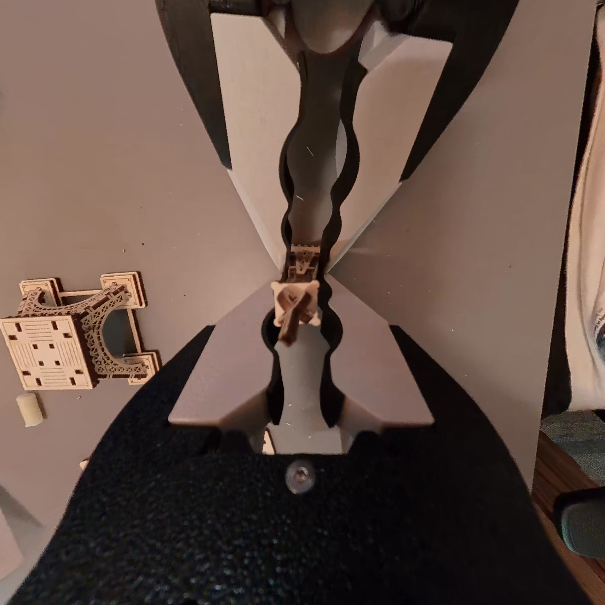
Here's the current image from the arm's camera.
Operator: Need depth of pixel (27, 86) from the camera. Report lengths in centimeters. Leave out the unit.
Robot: 15.0
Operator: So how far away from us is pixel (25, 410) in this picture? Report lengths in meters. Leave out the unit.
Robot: 0.196
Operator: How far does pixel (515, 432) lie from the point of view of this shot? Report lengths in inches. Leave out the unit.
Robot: 7.5
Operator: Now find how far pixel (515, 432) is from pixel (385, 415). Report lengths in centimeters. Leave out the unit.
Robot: 20.0
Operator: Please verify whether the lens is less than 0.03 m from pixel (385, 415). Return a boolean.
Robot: false
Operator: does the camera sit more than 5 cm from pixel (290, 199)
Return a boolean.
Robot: true
